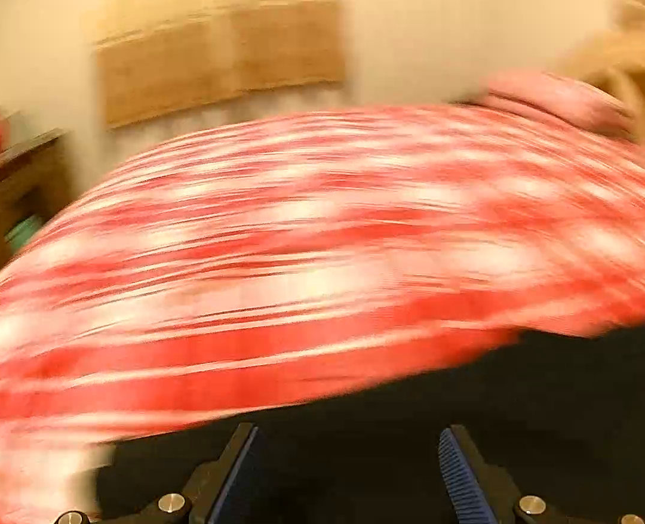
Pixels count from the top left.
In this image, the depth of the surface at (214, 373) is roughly 0.21 metres.
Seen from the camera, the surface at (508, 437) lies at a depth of 0.14 metres.
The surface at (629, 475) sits 0.11 metres from the camera.
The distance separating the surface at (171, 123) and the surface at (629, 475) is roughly 2.46 metres.
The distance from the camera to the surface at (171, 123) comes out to 2.08 metres.
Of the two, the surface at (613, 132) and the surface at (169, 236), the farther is the surface at (613, 132).
